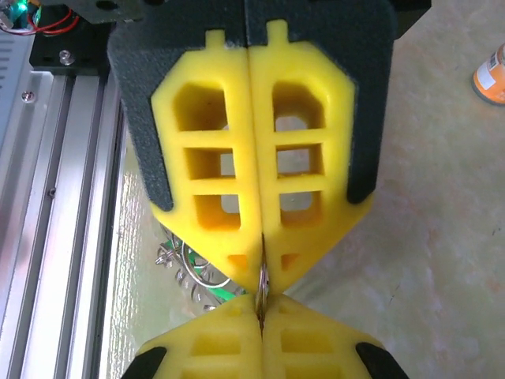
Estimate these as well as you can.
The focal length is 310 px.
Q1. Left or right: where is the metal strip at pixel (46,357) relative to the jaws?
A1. left

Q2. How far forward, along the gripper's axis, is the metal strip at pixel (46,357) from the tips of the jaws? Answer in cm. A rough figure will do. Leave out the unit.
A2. 7

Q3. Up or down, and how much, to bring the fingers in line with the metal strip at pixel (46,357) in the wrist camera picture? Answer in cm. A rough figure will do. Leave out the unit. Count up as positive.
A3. -12

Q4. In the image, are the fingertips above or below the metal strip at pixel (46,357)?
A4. above

